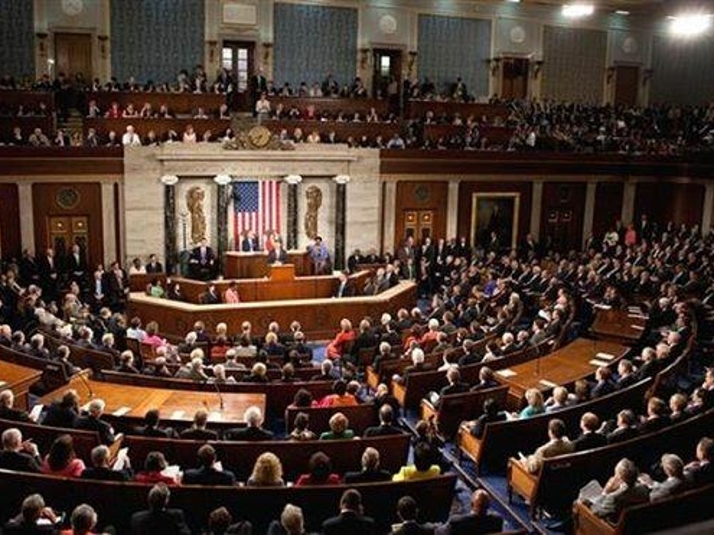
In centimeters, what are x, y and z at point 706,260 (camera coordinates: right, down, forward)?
(846, -18, 1770)

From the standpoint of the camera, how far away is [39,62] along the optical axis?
69.6 feet

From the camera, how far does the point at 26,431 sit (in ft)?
23.6

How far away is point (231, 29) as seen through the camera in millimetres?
23073

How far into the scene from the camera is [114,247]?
18.2 meters

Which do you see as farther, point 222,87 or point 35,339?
point 222,87

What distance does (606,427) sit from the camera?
7.90 metres

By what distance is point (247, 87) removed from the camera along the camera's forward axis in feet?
75.7

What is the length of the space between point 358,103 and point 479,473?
1648cm

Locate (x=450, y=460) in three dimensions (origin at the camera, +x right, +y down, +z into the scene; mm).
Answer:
(1157, 2394, 8866)

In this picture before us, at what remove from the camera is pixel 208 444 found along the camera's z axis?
6432 millimetres

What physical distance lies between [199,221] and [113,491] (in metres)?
13.3

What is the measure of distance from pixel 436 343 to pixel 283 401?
3.41m

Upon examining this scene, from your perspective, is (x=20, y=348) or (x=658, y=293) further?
(x=658, y=293)

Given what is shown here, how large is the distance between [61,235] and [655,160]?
18451 millimetres

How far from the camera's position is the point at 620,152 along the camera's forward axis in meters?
23.5

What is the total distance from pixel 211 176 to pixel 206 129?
2250 millimetres

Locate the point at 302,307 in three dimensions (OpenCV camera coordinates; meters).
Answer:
(-1.17, 0.86, 15.07)

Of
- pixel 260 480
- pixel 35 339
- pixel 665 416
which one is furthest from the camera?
pixel 35 339

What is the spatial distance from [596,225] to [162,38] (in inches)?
607

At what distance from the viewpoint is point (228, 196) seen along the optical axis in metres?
18.4

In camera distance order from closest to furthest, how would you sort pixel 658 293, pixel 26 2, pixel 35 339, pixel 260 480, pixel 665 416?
1. pixel 260 480
2. pixel 665 416
3. pixel 35 339
4. pixel 658 293
5. pixel 26 2

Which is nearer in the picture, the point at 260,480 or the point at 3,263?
the point at 260,480
